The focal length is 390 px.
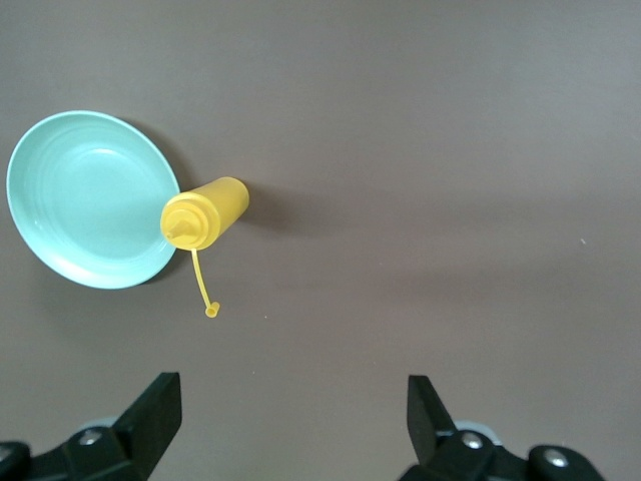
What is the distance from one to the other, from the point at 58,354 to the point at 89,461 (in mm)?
523

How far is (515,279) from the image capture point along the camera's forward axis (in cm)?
45.3

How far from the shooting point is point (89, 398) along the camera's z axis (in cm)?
53.3

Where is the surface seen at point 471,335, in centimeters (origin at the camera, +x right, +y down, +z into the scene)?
(18.3, 11.5, 47.6)

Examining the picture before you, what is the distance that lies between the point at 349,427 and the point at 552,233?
0.355 metres

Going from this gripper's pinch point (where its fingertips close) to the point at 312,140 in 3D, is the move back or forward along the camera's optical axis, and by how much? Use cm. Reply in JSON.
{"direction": "forward", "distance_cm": 25.5}

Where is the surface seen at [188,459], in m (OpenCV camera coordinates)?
(-0.193, 0.313, 0.553)

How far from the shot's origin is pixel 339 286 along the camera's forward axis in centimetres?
46.5

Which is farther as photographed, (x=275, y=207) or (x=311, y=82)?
(x=275, y=207)

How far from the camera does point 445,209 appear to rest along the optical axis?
43.3cm

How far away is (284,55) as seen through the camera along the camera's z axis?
0.398 m

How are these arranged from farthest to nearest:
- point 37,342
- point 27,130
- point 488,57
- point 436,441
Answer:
point 37,342 > point 27,130 > point 488,57 > point 436,441

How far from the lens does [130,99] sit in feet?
1.373

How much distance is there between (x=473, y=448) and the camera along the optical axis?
0.328ft

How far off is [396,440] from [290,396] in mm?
157

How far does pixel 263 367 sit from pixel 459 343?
250mm

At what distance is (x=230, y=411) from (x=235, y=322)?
13.7cm

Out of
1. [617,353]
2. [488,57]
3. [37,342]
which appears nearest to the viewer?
[488,57]

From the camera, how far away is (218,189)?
1.166 feet

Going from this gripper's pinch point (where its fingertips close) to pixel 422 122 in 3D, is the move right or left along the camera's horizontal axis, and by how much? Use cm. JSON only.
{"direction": "right", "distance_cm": 11.6}

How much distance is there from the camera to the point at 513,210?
0.431m

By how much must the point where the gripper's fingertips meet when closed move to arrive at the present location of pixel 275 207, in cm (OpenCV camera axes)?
(-4.3, -9.9, 27.9)

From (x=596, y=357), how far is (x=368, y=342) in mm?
283

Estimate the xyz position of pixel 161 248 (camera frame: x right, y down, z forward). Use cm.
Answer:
(-18.5, 0.7, 44.4)

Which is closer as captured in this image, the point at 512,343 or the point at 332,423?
the point at 512,343

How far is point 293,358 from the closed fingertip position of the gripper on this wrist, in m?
0.346

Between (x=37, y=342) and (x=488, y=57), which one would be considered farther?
(x=37, y=342)
